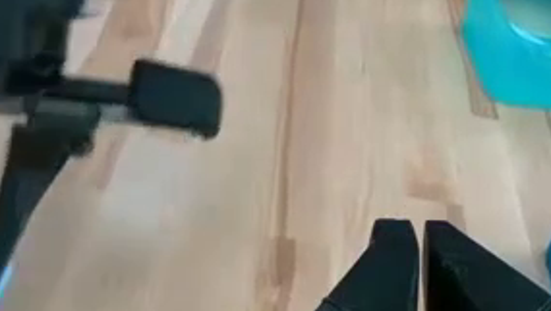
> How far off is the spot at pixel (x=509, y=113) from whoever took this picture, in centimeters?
48.4 cm.
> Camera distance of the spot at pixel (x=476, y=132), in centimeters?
46.2 cm.
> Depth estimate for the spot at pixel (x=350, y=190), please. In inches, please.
That's 15.8 in.
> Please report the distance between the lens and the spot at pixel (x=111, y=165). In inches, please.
About 15.3 in from the camera.
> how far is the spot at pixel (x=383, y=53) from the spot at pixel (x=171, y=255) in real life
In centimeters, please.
roughly 25.9 cm
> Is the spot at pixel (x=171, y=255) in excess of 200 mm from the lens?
Yes.
